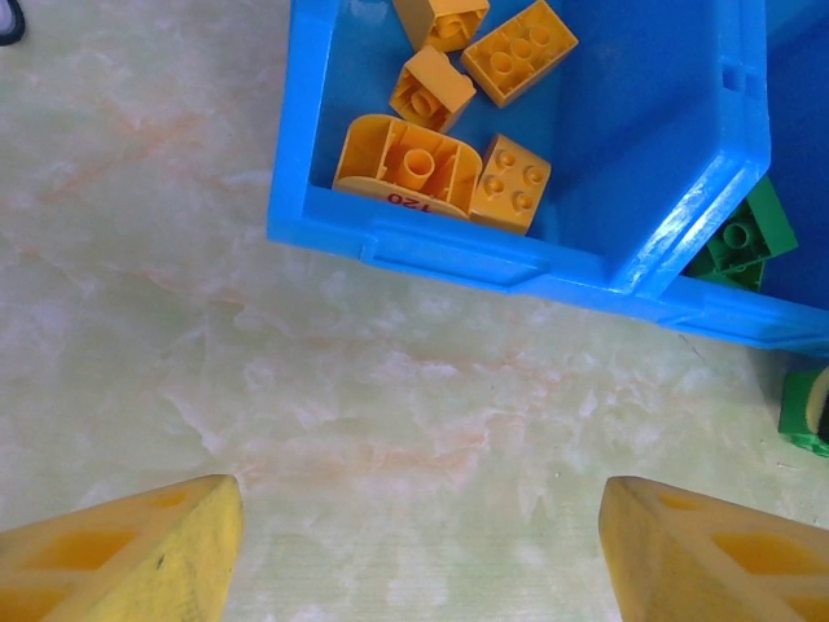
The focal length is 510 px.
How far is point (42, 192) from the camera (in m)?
0.211
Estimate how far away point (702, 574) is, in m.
0.066
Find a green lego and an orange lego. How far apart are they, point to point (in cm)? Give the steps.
Green lego: at (805, 414), depth ≈ 27.5 cm
Orange lego: at (522, 51), depth ≈ 27.0 cm
Gap across the image ≈ 25.0 cm
Depth gap = 27.5 - 27.0 = 0.5 cm
Distance = √(gap across the image² + depth gap²) = √(25.0² + 0.5²) = 25.0 cm
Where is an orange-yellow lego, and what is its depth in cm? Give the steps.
Position in the image: (444, 25)
Edges: (403, 25), (478, 25)
Span in pixels = 478 - 403 = 75 px
Real span ≈ 3.9 cm
Distance = focal length · real span / span in pixels = 510 · 3.9 / 75 = 26.5 cm
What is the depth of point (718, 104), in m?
0.176
